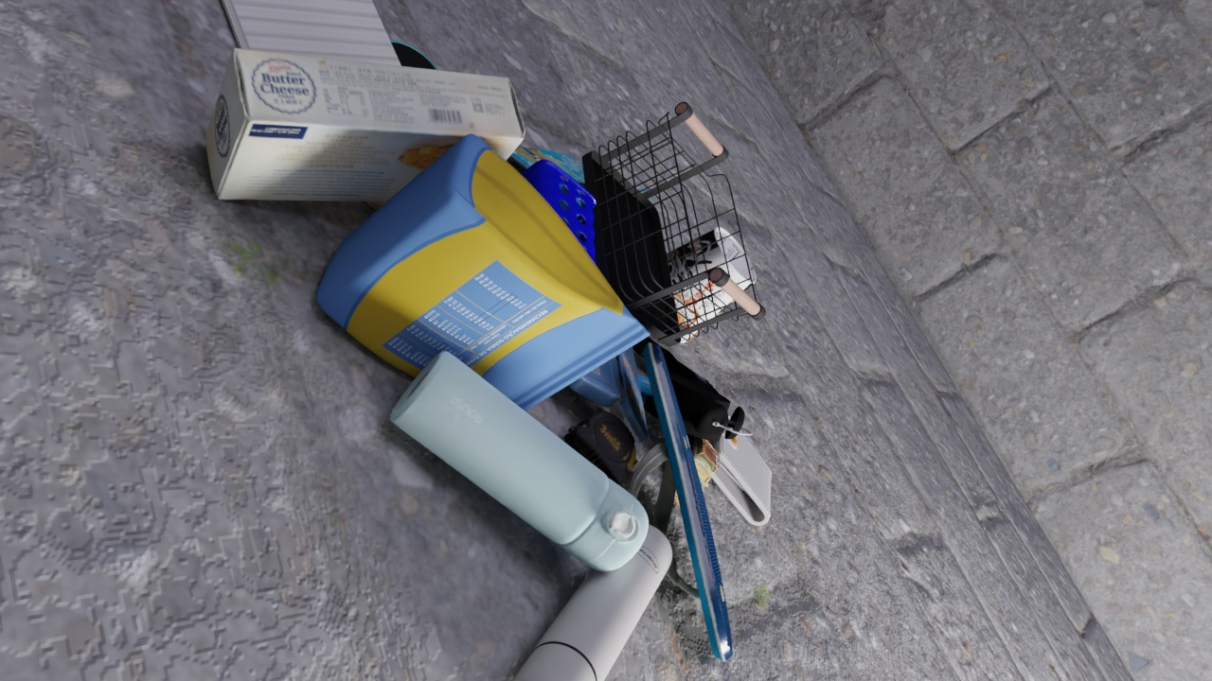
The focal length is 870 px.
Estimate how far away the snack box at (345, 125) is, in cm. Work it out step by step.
Endpoints: (209, 125), (524, 131)
True size ≈ 23.4 cm
Apparent size = √((524 − 209)² + (131 − 125)²) = 315 px
Distance = focal length × true size ÷ apparent size = 870 × 23.4 ÷ 315 = 64.6 cm
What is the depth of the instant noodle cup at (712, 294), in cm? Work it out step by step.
Endpoints: (719, 226), (682, 343)
True size ≈ 15.8 cm
Apparent size = √((719 − 682)² + (343 − 226)²) = 123 px
Distance = focal length × true size ÷ apparent size = 870 × 15.8 ÷ 123 = 111.8 cm
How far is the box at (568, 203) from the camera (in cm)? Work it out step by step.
Endpoints: (512, 155), (596, 255)
True size ≈ 16.3 cm
Apparent size = √((596 − 512)² + (255 − 155)²) = 131 px
Distance = focal length × true size ÷ apparent size = 870 × 16.3 ÷ 131 = 108.3 cm
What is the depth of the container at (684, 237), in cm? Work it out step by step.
Endpoints: (650, 122), (700, 335)
True size ≈ 25.0 cm
Apparent size = √((700 − 650)² + (335 − 122)²) = 219 px
Distance = focal length × true size ÷ apparent size = 870 × 25.0 ÷ 219 = 99.3 cm
